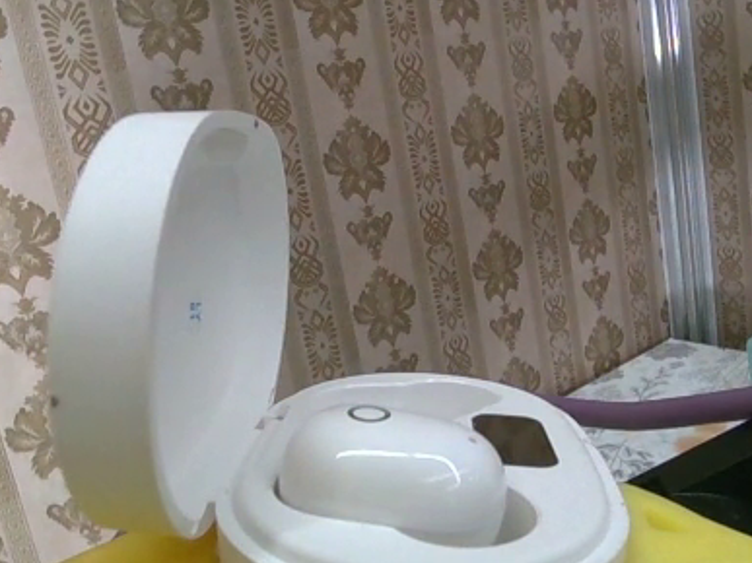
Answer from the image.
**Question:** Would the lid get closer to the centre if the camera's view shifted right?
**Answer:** No

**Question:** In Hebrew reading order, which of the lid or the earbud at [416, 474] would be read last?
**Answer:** The lid

